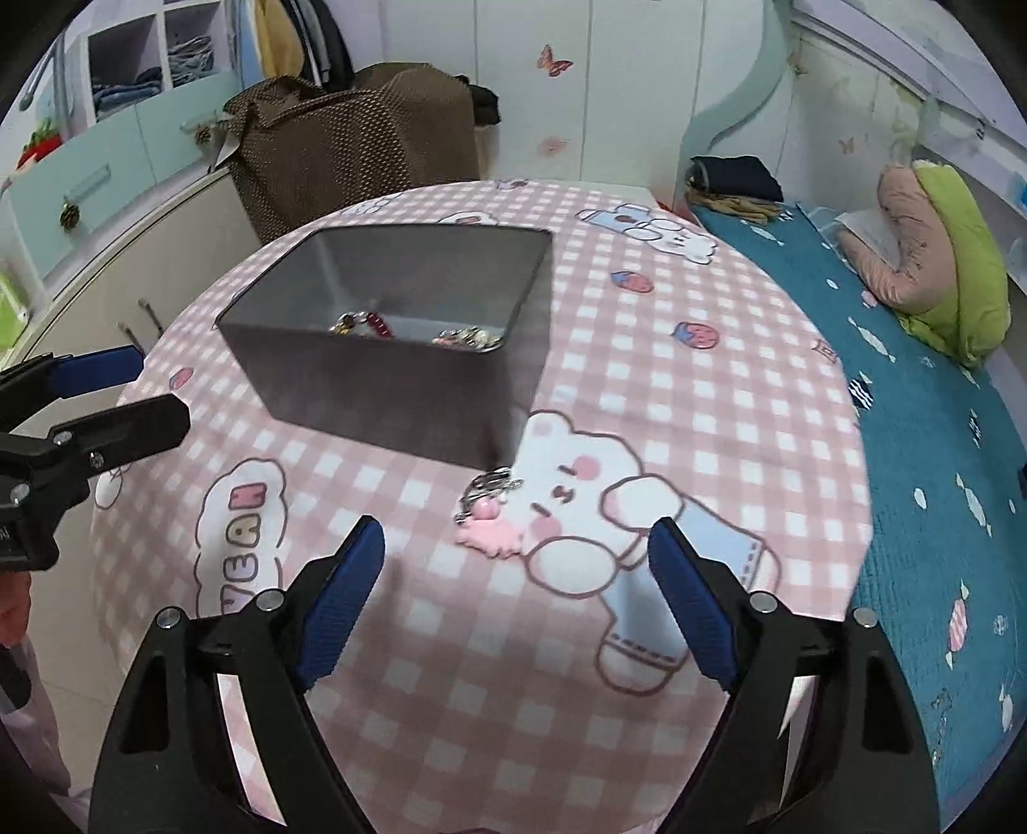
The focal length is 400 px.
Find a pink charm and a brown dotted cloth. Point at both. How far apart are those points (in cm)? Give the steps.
Pink charm: at (493, 537), depth ≈ 14.8 cm
Brown dotted cloth: at (315, 151), depth ≈ 65.0 cm
Difference across the image ≈ 76.1 cm
Depth difference = 65.0 - 14.8 = 50.2 cm
Total distance = √(difference across the image² + depth difference²) = √(76.1² + 50.2²) = 91.2 cm
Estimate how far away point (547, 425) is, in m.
0.186
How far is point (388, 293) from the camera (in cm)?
22.8
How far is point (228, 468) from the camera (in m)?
0.172
